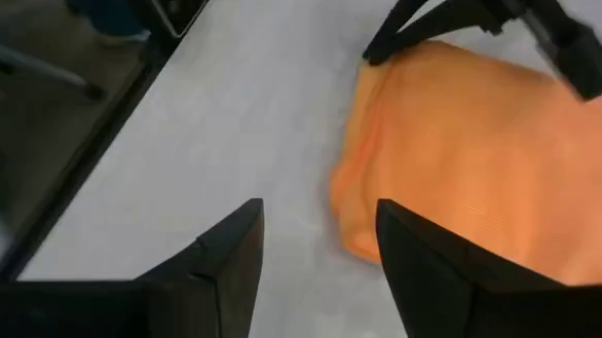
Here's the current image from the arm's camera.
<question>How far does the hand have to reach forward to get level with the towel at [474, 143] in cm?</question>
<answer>approx. 11.2 cm</answer>
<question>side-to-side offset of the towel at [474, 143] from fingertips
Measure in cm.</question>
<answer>right by 11.0 cm</answer>
